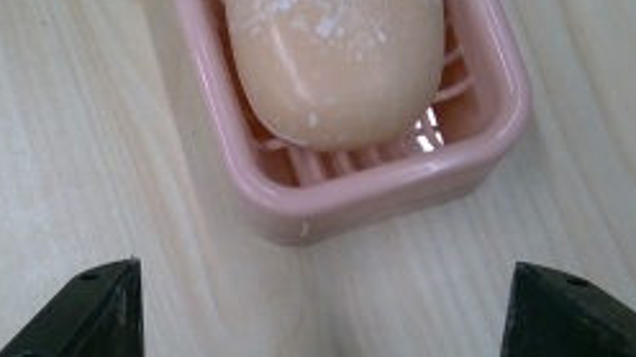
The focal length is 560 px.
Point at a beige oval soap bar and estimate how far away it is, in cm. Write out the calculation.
Location: (334, 6)
Opposite edges: (234, 48), (442, 48)
Span in the image = 442 - 234 = 208 px
Physical span ~ 5.3 cm
Depth = focal length * physical span / span in the image = 560 * 5.3 / 208 = 14.3 cm
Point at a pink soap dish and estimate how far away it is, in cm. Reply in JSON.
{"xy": [311, 196], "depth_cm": 14.4}
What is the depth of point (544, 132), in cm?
17.9
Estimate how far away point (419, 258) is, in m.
0.174
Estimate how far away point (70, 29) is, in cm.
19.0
